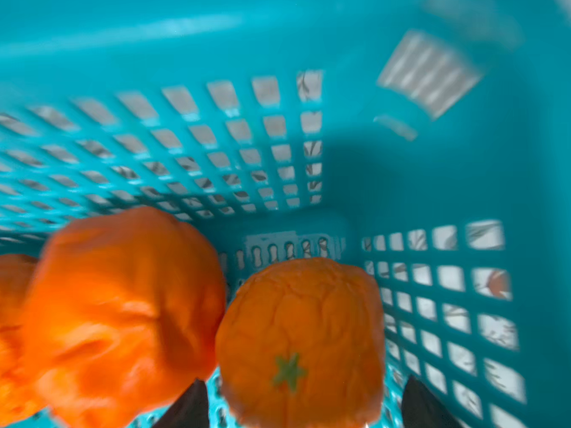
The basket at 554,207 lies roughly 8.3 cm from the fingertips.
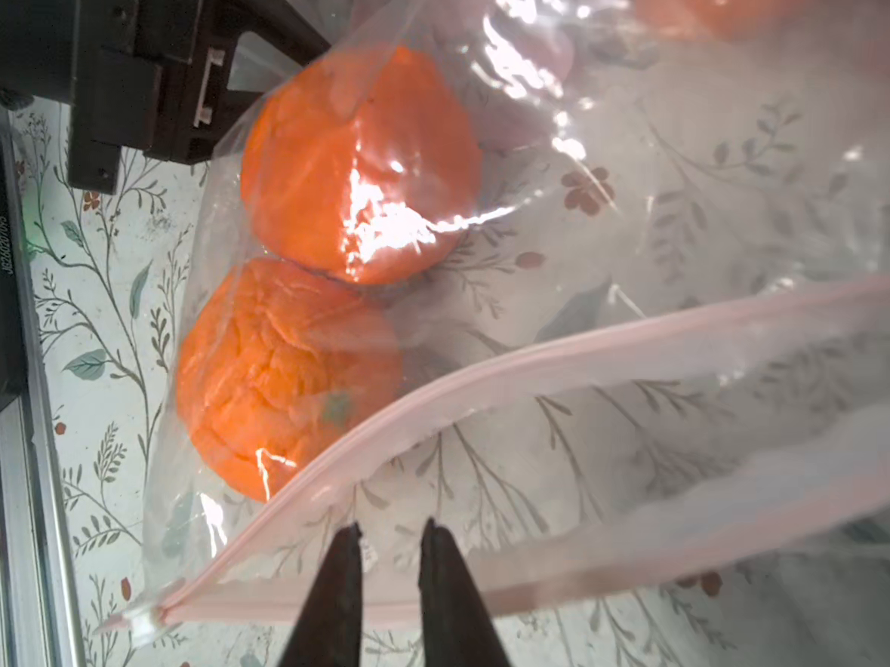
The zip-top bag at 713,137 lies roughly 14.4 cm from the fingertips.
